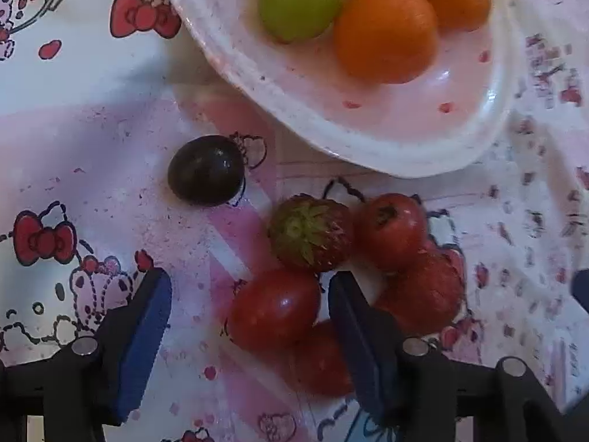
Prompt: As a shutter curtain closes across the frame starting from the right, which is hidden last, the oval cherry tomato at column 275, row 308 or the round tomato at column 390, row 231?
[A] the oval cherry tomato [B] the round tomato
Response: [A] the oval cherry tomato

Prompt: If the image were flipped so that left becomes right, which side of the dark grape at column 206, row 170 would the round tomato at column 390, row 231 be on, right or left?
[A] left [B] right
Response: [A] left

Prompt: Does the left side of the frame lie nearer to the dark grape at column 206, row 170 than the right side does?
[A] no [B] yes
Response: [B] yes

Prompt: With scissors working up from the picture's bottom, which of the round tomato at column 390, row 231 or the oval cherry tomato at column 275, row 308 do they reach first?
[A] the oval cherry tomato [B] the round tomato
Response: [A] the oval cherry tomato

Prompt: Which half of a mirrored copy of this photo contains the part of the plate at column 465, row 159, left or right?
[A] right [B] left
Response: [B] left

